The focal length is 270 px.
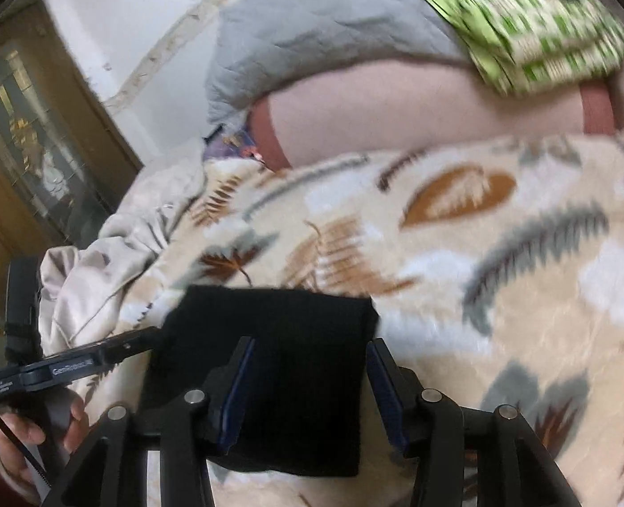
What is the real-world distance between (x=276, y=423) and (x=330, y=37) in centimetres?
54.2

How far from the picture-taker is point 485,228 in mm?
236

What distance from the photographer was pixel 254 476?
0.153 m

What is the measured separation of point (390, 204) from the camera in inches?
12.79

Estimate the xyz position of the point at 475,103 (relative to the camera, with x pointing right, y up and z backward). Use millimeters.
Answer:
(267, 252, -343)

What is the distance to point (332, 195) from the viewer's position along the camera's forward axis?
1.290ft

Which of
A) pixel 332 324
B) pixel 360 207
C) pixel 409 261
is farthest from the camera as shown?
pixel 360 207

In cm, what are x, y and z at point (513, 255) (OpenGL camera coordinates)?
(18.2, 0.2, -20.0)

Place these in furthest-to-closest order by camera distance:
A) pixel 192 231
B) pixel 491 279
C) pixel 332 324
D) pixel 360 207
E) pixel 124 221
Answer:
pixel 124 221 → pixel 192 231 → pixel 360 207 → pixel 491 279 → pixel 332 324

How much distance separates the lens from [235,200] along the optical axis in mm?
550

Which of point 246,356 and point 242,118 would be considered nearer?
point 246,356

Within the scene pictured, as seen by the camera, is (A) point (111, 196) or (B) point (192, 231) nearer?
(B) point (192, 231)

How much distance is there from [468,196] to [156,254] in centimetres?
51.4

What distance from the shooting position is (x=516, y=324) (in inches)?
6.28

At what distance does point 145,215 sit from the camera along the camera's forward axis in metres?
0.556

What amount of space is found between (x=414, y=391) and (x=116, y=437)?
93 mm

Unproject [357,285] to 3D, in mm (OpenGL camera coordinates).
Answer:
(43, -30, -253)

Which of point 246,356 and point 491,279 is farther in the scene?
point 491,279

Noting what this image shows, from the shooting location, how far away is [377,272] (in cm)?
25.6

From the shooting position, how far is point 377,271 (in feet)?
0.840

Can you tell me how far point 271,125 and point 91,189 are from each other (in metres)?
0.964

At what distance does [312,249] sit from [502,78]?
1.255 ft

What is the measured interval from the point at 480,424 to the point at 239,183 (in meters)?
0.609
